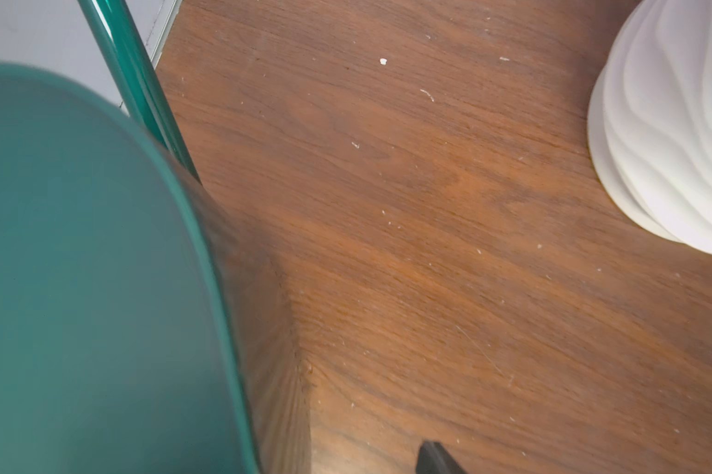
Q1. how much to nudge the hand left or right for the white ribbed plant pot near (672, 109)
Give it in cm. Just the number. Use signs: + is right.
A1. +20.5

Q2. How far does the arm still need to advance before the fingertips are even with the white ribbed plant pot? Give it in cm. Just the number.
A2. 13.5

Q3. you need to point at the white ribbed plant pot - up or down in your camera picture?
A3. up

